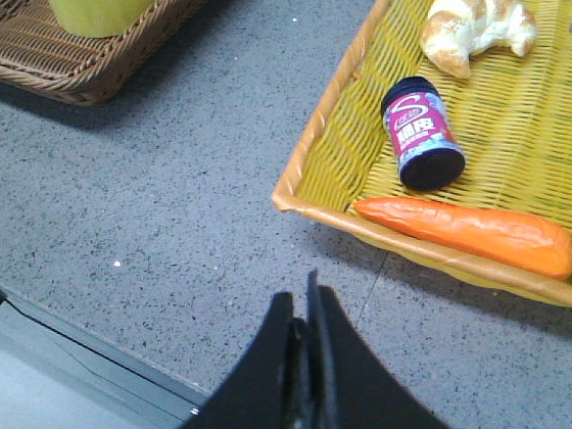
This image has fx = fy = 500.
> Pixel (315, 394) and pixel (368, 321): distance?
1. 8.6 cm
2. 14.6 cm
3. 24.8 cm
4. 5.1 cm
3. 24.8 cm
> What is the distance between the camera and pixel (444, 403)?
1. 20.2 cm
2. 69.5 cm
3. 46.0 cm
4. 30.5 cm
4. 30.5 cm
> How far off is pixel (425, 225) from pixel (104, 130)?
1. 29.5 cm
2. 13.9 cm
1. 29.5 cm
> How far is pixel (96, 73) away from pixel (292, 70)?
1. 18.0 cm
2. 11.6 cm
1. 18.0 cm
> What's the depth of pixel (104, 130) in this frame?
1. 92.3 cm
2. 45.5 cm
2. 45.5 cm
